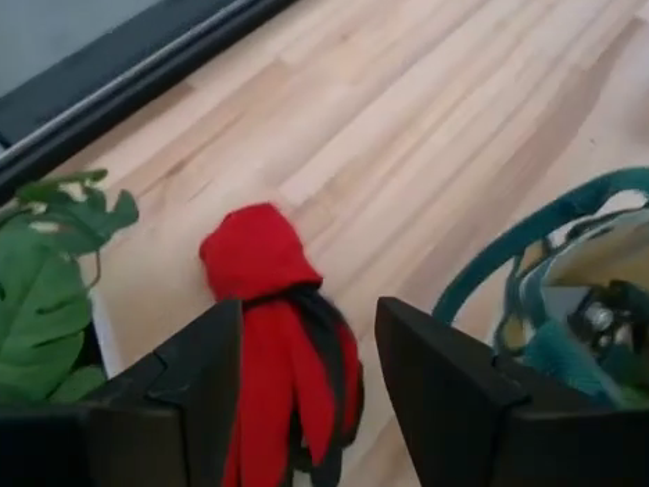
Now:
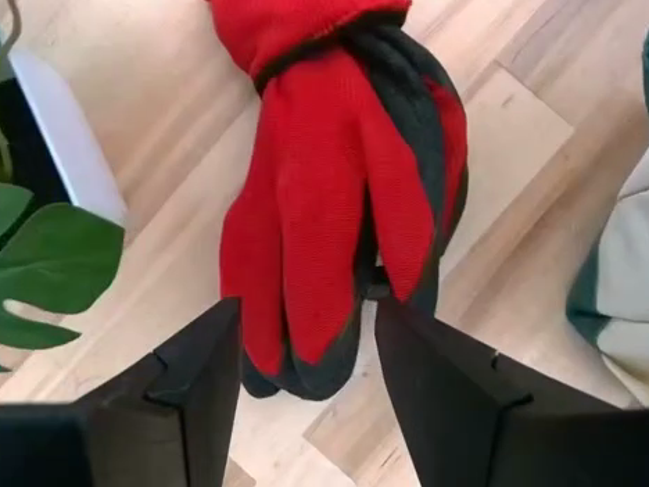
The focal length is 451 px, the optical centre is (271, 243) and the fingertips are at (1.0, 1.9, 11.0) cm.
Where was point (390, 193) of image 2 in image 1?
[305, 394]
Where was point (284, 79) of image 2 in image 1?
[248, 315]
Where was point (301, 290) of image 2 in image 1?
[249, 456]
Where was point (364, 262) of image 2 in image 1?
[293, 443]
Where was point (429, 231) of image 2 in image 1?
[334, 420]
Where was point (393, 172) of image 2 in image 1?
[308, 380]
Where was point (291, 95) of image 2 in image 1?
[251, 325]
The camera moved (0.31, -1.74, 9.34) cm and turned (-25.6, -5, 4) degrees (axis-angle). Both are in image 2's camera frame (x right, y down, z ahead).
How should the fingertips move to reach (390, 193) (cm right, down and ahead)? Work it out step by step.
In image 1: (305, 394)
Lens distortion: small
Corrected for the turn = (305, 394) rotated by (25.6, 5, -4) degrees = (346, 183)
Shift in x = 346 − 390 = -44 px
Pixels from centre = 346 − 271 = 75 px
Depth = (focal length × move right − pixels from centre × move ahead) ÷ shift = (451 × 0.31 − 75 × 9.34) ÷ (-44) = (139.81 − 700.5) ÷ (-44) = -560.69 ÷ (-44) = 12.7 cm
Right of the camera = (x − centre x) × depth ÷ focal length = (390 − 271) × 12.7 ÷ 451 = 3.4 cm
Down from the camera = (y − centre y) × depth ÷ focal length = (193 − 243) × 12.7 ÷ 451 = -1.4 cm
From the fingertips = (right, down, depth) − fingertips = (3.4, -1.4, 12.7) − (1.0, 1.9, 11.0) = (2.4, -3.3, 1.7) cm
Is that point where the fingertips would close? no
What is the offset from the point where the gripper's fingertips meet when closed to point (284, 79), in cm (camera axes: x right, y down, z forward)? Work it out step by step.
In image 1: (248, 315)
Lens distortion: small
Corrected for the turn = (248, 315) rotated by (25.6, 5, -4) degrees = (286, 109)
Shift in y = 109 − 79 = 30 px
Pixels from centre = 109 − 243 = -134 px
Depth = (focal length × move down − pixels from centre × move ahead) ÷ shift = (451 × (-1.74) − (-134) × 9.34) ÷ 30 = (-784.74 − (-1251.56)) ÷ 30 = 466.82 ÷ 30 = 15.6 cm
Right of the camera = (x − centre x) × depth ÷ focal length = (284 − 271) × 15.6 ÷ 451 = 0.4 cm
Down from the camera = (y − centre y) × depth ÷ focal length = (79 − 243) × 15.6 ÷ 451 = -5.7 cm
From the fingertips = (right, down, depth) − fingertips = (0.4, -5.7, 15.6) − (1.0, 1.9, 11.0) = (-0.6, -7.6, 4.6) cm
Is that point where the fingertips would close? no
